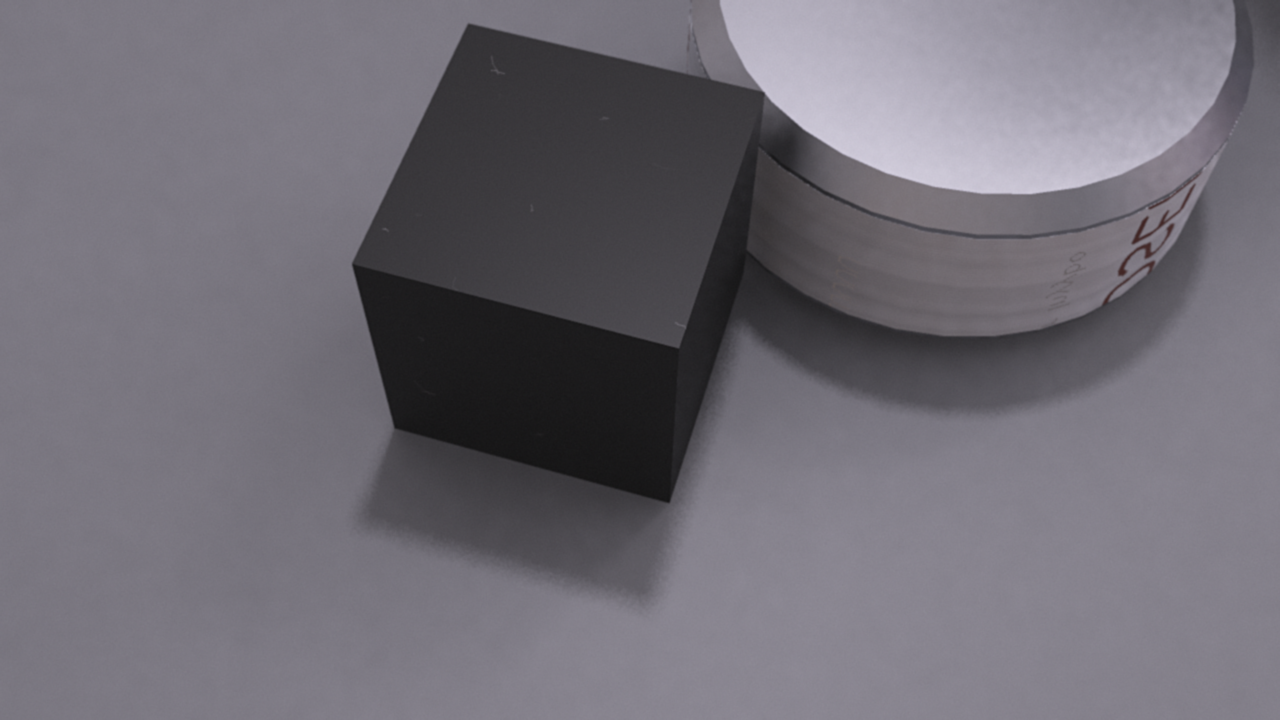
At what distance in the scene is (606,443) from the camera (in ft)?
0.71

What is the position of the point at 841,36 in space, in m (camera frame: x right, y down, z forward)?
(0.030, -0.047, 0.227)

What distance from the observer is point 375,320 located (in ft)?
0.68

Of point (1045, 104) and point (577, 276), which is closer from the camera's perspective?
point (577, 276)

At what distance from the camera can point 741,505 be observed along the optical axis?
8.89 inches

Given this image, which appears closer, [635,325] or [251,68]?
[635,325]

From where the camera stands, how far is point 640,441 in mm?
212

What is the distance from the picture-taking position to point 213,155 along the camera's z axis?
0.26 meters

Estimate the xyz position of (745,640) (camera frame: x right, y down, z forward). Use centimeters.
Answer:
(1.5, 3.9, 21.5)

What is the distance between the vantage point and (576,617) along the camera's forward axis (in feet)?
0.71

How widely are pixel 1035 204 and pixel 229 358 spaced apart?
0.12 metres

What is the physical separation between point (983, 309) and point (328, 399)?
9.9cm

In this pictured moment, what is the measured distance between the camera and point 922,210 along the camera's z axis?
214 mm

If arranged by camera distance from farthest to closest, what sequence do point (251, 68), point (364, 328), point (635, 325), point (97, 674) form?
point (251, 68) > point (364, 328) > point (97, 674) > point (635, 325)

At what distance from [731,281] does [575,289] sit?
1.73 inches

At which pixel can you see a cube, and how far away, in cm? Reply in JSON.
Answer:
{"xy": [562, 258], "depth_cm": 19.6}

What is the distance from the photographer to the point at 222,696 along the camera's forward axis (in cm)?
21.0

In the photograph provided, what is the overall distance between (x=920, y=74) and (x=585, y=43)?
72mm
